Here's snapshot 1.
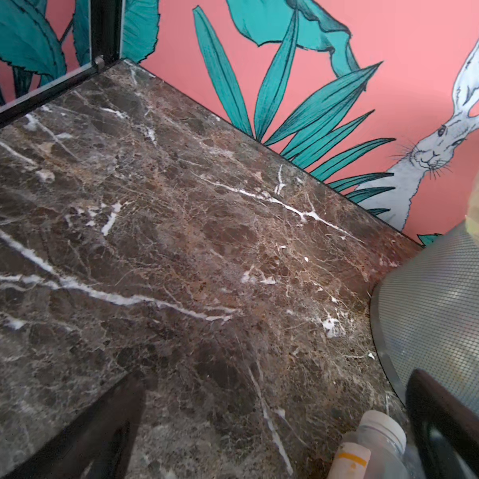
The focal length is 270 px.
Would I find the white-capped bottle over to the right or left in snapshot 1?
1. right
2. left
1. right

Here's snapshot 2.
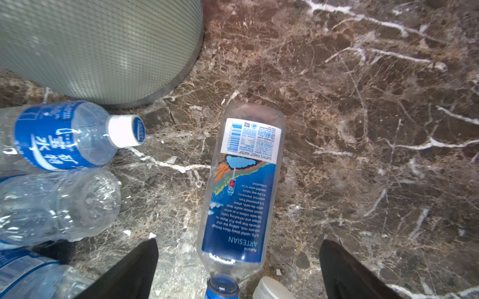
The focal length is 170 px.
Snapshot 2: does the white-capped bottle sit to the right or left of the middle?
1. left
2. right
1. left

